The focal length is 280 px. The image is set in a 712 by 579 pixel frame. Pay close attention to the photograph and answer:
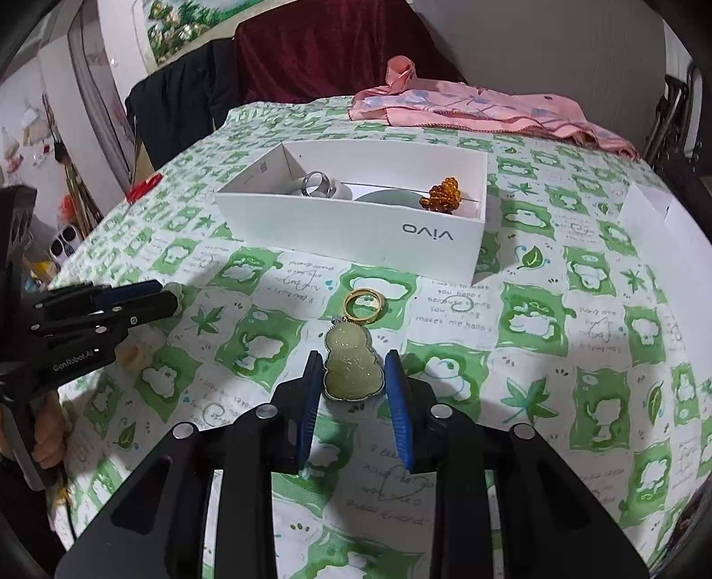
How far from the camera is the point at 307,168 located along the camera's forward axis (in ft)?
0.797

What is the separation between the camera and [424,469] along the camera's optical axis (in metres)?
0.063

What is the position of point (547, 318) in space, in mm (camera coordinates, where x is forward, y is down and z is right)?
(125, 16, 106)

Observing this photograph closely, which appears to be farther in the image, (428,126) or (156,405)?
(428,126)

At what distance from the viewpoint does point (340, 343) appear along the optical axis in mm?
130

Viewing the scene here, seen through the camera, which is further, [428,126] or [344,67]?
[344,67]

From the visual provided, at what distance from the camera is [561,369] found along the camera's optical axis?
0.105 m

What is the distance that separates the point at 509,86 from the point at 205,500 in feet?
2.815

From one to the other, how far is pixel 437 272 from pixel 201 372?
0.146 m

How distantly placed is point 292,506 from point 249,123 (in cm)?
67.2

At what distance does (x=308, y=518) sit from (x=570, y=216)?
0.270 metres

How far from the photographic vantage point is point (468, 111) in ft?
1.114

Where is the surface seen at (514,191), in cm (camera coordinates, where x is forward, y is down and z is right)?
(20.5, -8.7, 14.1)

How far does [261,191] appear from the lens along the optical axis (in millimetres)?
223

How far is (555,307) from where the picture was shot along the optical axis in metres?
0.128

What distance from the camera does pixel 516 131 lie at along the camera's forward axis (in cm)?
29.2

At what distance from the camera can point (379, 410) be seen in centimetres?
11.2

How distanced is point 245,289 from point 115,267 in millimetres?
210

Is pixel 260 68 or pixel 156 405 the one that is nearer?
pixel 156 405

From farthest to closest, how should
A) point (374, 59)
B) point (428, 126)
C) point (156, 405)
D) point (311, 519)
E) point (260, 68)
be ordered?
point (260, 68) → point (374, 59) → point (428, 126) → point (156, 405) → point (311, 519)

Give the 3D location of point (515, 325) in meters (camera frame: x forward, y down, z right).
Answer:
(0.126, 0.019, 0.083)

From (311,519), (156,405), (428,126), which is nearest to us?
(311,519)

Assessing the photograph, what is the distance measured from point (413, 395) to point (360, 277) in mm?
91
